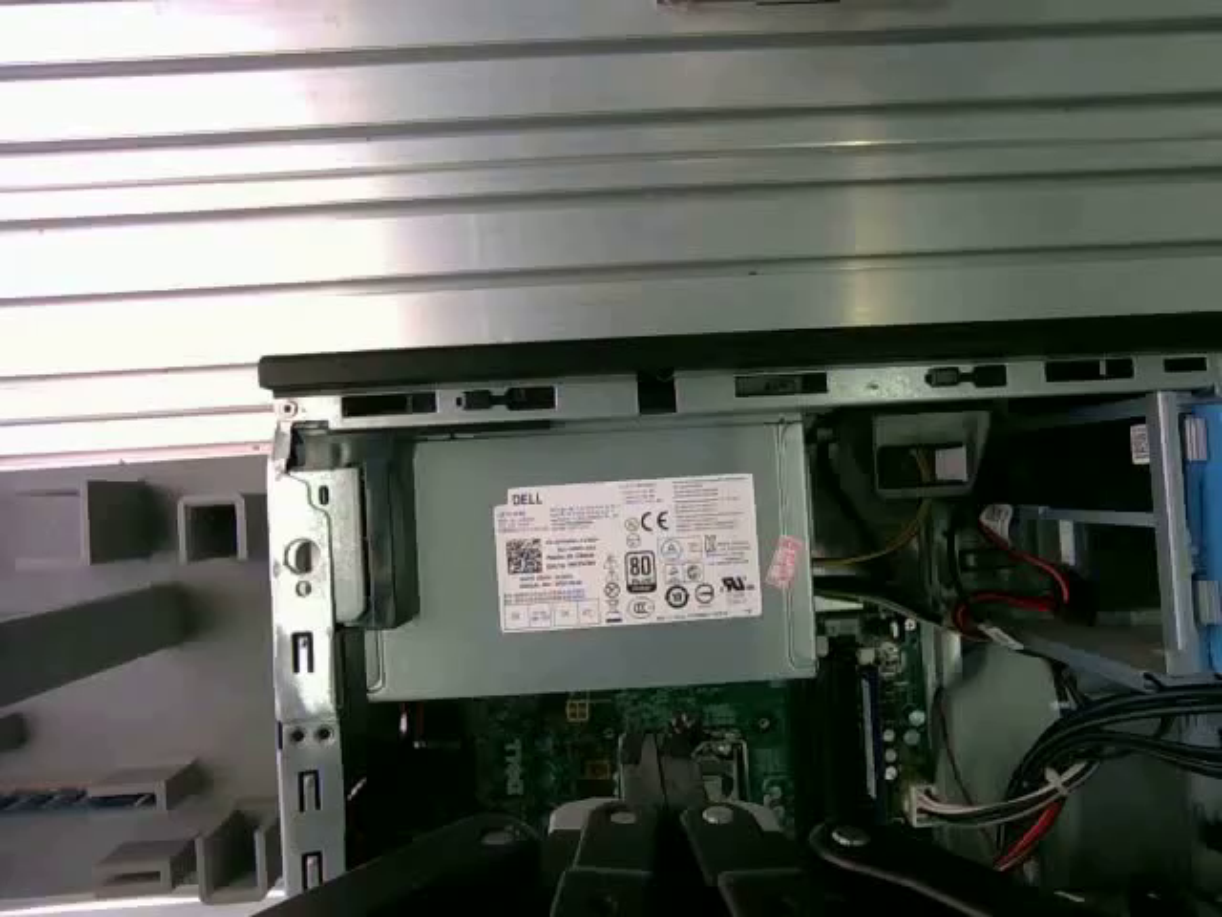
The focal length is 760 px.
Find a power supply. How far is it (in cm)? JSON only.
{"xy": [592, 554], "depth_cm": 22.4}
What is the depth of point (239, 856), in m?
0.346
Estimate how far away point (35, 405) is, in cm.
37.9
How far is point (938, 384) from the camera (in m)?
0.217
